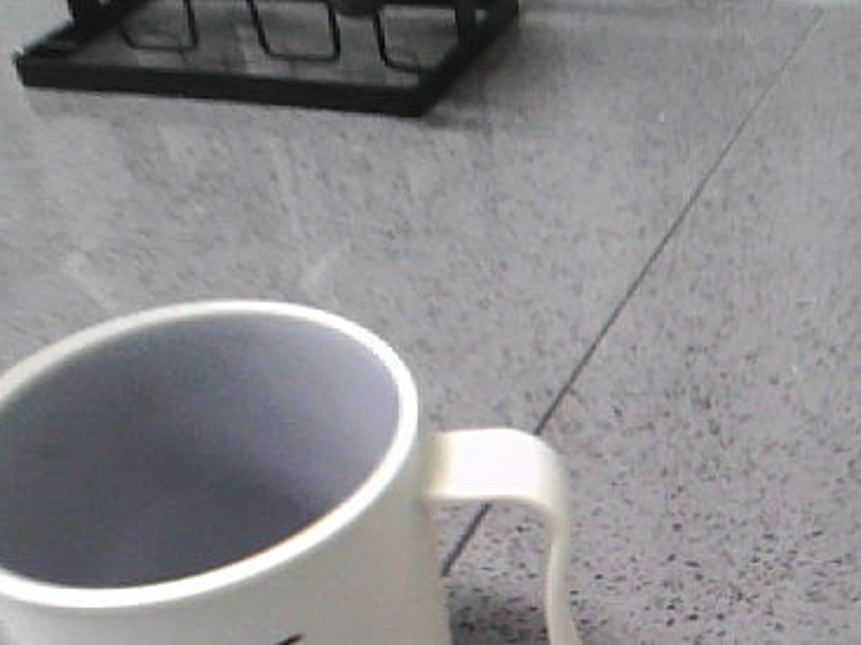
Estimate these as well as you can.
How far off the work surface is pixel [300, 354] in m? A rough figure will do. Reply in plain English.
It's 0.09 metres up.
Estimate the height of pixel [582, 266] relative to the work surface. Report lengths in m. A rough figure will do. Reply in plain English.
It's 0.00 metres up.
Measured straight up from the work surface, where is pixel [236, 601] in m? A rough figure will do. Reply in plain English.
Its height is 0.09 metres.
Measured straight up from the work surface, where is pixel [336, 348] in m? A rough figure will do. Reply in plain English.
Its height is 0.10 metres.
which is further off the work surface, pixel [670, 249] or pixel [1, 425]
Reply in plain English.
It's pixel [1, 425].
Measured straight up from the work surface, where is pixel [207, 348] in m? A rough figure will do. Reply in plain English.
Its height is 0.09 metres.
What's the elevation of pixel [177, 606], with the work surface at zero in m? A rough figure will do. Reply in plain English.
Its height is 0.09 metres.
